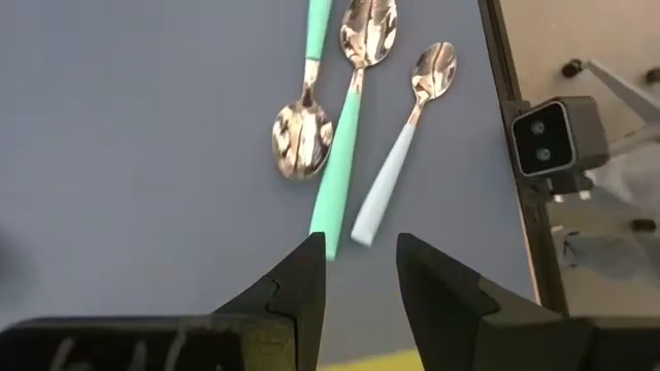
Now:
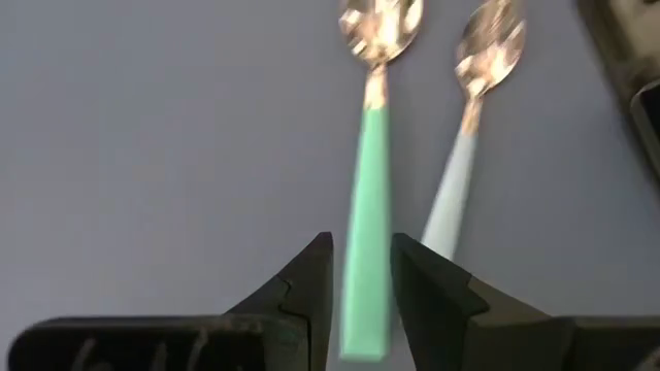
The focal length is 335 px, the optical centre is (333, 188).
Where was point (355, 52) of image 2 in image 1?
[347, 55]
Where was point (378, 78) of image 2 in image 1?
[359, 77]
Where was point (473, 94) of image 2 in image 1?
[419, 100]
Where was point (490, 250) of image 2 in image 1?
[412, 207]
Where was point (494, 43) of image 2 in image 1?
[436, 71]
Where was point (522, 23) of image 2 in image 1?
[454, 63]
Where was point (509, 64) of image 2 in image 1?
[443, 87]
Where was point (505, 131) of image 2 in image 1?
[434, 131]
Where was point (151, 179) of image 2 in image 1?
[174, 115]
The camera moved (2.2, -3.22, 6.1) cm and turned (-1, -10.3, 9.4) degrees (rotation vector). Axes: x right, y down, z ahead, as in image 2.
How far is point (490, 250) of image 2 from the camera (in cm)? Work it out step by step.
In image 1: (412, 207)
Lens distortion: small
Without the rotation = (412, 207) rotated by (1, 10.3, -9.4) degrees = (481, 183)
Disparity in y = 183 − 250 = -67 px
Pixels from centre = 183 − 188 = -5 px
Depth = (focal length × move down − pixels from centre × move ahead) ÷ disparity = (335 × (-3.22) − (-5) × 6.1) ÷ (-67) = (-1078.7 − (-30.5)) ÷ (-67) = -1048.2 ÷ (-67) = 15.6 cm
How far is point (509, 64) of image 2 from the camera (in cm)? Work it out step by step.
In image 1: (443, 87)
Lens distortion: small
Without the rotation = (443, 87) rotated by (1, 10.3, -9.4) degrees = (495, 49)
Disparity in y = 49 − 64 = -15 px
Pixels from centre = 49 − 188 = -139 px
Depth = (focal length × move down − pixels from centre × move ahead) ÷ disparity = (335 × (-3.22) − (-139) × 6.1) ÷ (-15) = (-1078.7 − (-847.9)) ÷ (-15) = -230.8 ÷ (-15) = 15.4 cm
